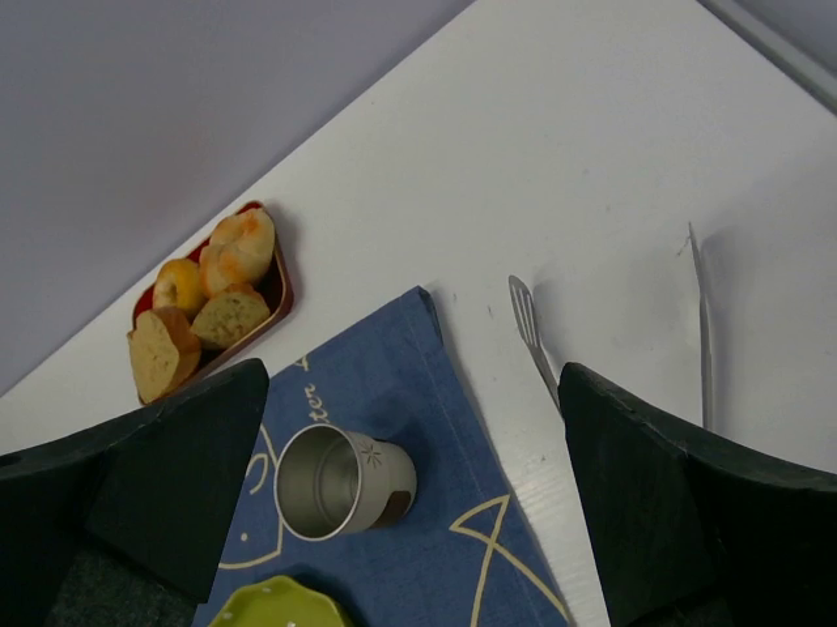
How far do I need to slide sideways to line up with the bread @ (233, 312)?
left: 19.1 cm
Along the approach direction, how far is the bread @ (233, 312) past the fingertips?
about 24.1 cm
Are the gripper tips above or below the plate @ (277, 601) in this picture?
above
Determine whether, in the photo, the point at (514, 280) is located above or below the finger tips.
above
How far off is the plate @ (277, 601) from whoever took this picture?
about 41.6 cm
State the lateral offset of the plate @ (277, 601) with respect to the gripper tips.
left: 11.8 cm
